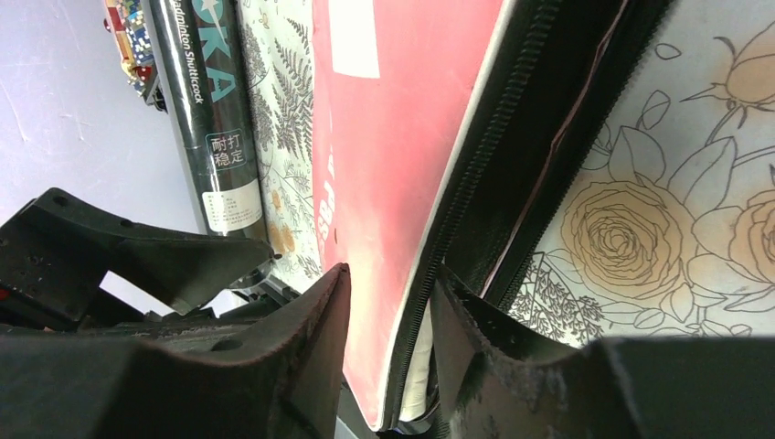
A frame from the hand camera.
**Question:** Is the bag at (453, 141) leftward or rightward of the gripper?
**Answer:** right

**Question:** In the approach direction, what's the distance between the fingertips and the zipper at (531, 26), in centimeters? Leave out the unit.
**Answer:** 1

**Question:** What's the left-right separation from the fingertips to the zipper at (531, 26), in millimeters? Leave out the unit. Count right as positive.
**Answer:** 33

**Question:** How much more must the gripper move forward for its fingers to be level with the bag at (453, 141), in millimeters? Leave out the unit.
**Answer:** 6

